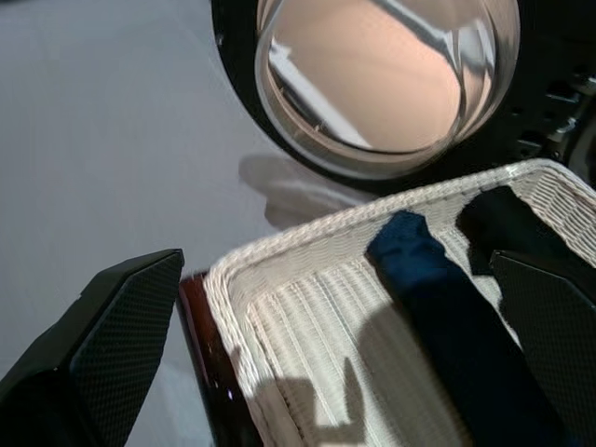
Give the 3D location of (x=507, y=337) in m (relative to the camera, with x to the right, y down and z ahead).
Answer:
(0.190, 0.098, 0.328)

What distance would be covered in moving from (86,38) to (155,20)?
0.248 metres

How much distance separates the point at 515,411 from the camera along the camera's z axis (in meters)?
0.294

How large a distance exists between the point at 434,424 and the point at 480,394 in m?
0.052

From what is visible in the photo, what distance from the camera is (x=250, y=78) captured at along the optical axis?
1.693 ft

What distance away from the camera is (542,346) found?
0.087 meters

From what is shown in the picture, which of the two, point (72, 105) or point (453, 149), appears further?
point (72, 105)

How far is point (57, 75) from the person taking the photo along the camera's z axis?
1162mm

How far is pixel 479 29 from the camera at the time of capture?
0.337 m

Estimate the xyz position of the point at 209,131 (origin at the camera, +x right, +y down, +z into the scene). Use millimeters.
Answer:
(-243, -269, 1004)

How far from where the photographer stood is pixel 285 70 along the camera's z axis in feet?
1.416

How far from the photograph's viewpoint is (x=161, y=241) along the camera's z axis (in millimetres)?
822

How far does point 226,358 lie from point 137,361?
0.774 feet

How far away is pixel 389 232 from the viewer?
380mm

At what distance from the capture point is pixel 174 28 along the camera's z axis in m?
1.289

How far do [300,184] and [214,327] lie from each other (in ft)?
1.974

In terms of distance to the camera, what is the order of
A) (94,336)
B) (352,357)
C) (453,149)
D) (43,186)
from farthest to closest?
1. (43,186)
2. (453,149)
3. (352,357)
4. (94,336)

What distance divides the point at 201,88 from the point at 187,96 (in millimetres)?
50

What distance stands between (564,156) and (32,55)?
155.0 centimetres

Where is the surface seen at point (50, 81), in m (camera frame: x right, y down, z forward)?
(-0.789, -0.473, 1.148)

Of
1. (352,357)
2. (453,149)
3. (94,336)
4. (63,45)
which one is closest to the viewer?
(94,336)

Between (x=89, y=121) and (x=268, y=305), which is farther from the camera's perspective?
(x=89, y=121)

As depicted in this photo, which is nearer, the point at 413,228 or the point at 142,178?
the point at 413,228
